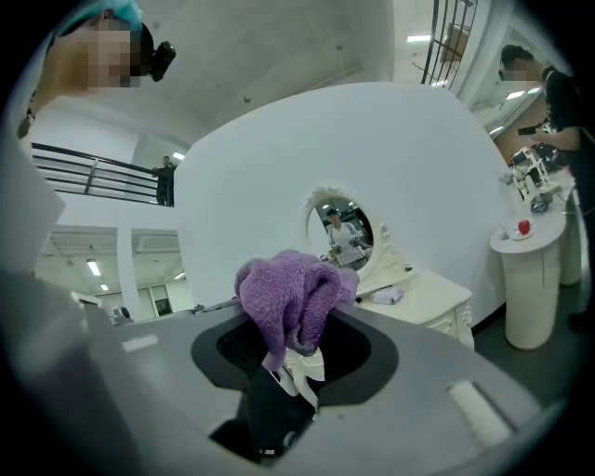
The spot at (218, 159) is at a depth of 62 inches.
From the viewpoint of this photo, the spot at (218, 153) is 62 inches away.
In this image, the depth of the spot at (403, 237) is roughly 31 inches.
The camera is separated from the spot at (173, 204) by 85 inches.
